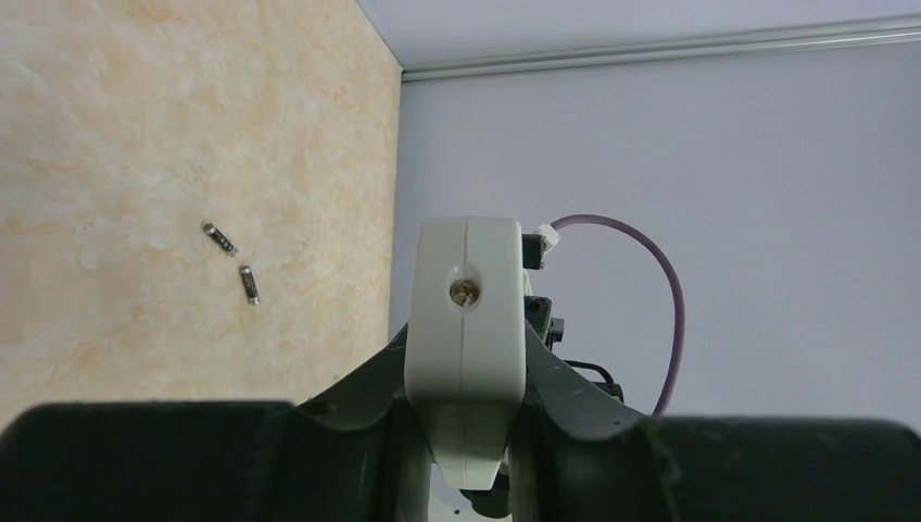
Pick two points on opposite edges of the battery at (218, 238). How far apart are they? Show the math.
Physical span ≈ 4.1 cm
Opposite edges: (204, 224), (234, 254)
Apparent span = √((234 − 204)² + (254 − 224)²) = 42 px
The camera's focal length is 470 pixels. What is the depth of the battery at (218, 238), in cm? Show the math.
Distance from the camera = focal length × physical span / apparent span = 470 × 4.1 / 42 = 45.9 cm
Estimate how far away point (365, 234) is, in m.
0.77
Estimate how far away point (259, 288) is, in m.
0.51
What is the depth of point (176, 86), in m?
0.40
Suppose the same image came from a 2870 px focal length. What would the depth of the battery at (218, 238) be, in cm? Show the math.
Distance from the camera = focal length × physical span / apparent span = 2870 × 4.1 / 42 = 280.2 cm
